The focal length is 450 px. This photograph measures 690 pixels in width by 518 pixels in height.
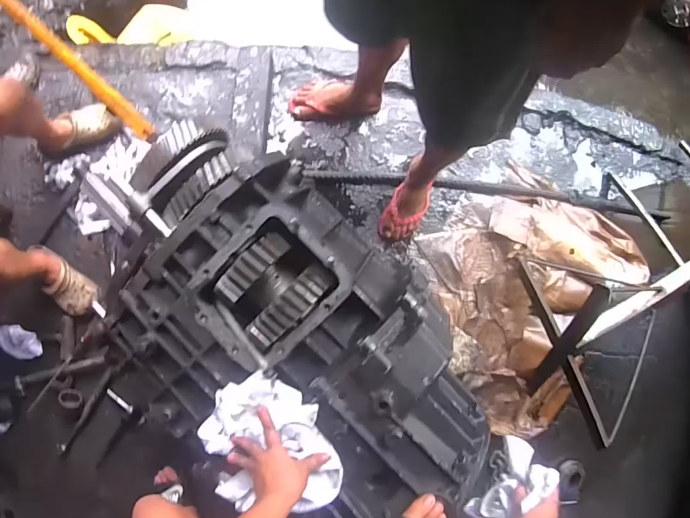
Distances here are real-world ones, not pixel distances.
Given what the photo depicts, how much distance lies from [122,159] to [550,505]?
124.0 cm

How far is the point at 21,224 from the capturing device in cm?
104.3

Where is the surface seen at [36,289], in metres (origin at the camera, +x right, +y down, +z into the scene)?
(-0.830, 0.083, 1.003)

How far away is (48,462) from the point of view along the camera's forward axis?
0.975 metres

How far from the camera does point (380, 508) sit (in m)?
0.658

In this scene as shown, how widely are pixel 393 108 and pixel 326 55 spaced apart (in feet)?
0.811

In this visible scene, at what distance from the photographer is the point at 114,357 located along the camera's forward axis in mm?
792

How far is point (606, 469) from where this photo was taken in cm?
116.6

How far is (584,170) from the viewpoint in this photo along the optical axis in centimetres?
135.8

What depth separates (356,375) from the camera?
66.0 cm

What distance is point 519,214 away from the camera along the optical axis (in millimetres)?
1256

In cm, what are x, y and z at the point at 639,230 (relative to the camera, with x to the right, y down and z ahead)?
(104.1, -9.9, 129.5)

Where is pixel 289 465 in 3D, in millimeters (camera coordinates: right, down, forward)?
(-66, 288, 575)

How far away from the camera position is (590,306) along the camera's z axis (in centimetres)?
91.9

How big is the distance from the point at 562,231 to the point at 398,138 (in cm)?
57.8

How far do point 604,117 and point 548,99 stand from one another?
26.3 cm
